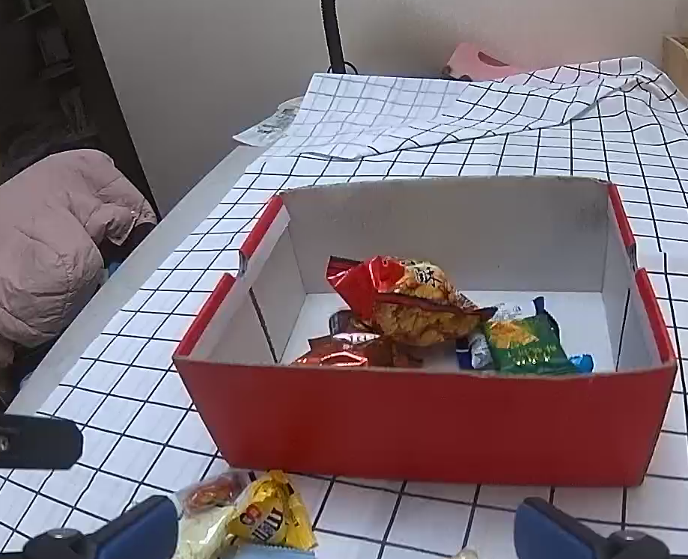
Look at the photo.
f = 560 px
(1) Can you tell if the pink jacket at 31,260 is closer to the camera than the yellow candy packet at 275,515? Answer yes or no.
Solution: no
(2) Looking at this photo, what's the depth of the red-orange bag at 406,301? Answer in mm.
Solution: 389 mm
(3) So how far away from us is the red box at 428,421 in this picture? Answer in mm.
Solution: 293 mm
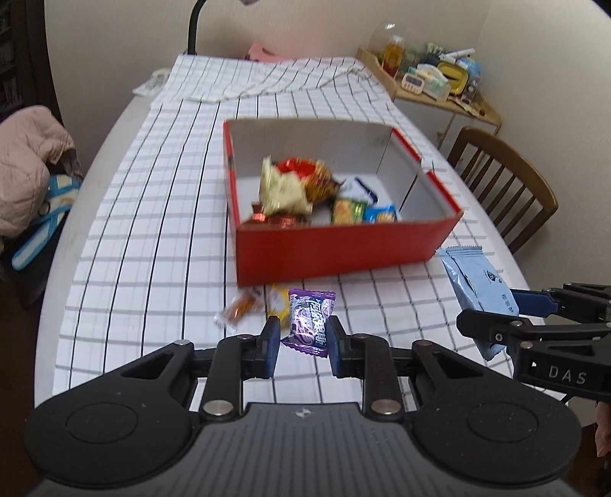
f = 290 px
(4) Can you tell if the purple candy at 310,323 is closer to the camera than the spot at 273,224? Answer yes or no.
Solution: yes
(5) Looking at this photo, what's the depth of the spot at 186,236? Answer in mm.
Solution: 366 mm
(6) So how far away from us is the spot at 486,79 in this picture? Answer in mm.
Solution: 946 mm
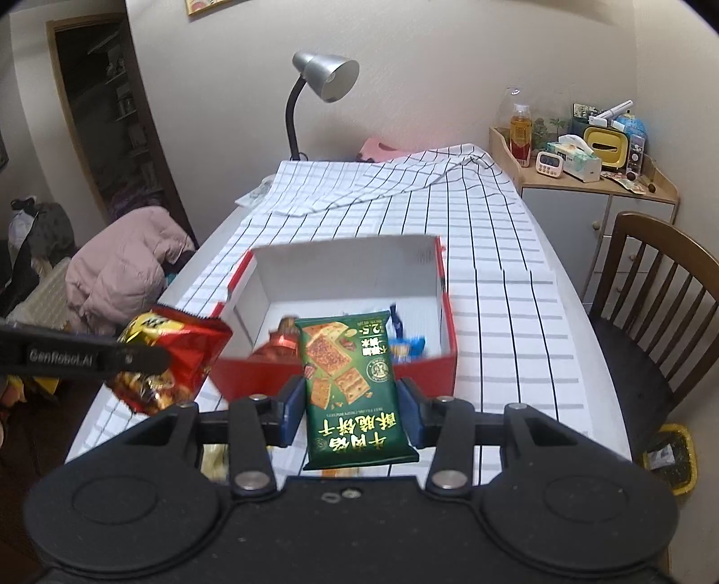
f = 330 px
(7) Can you tell if the spot at 138,124 is closer to the camera than the cluttered side cabinet at 583,179? Answer yes or no.
Solution: no
(8) Looking at this photo, what's the depth of the green cracker packet at 352,387? Answer in mm.
Solution: 135 mm
(9) So how far away from us is the box at 422,365 in this picture? Answer in mm.
Solution: 295 mm
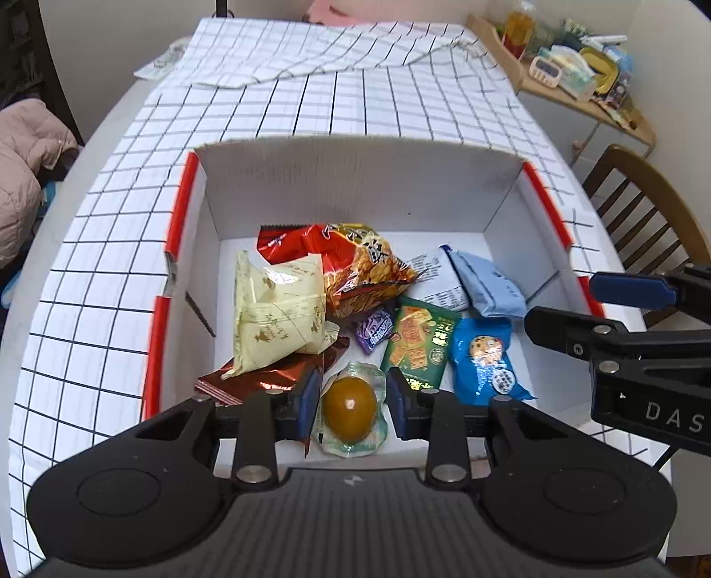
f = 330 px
(10) Can you tell if the spot at 264,133 is closer to the camera than the spot at 219,49? Answer yes or no.
Solution: yes
(11) Looking at this photo, what's the depth of the white black-grid tablecloth at 338,102? Answer in mm.
Solution: 439 mm
(12) So how far away from us is the spot at 545,384 in this picture? Answer in mm.
Solution: 248 mm
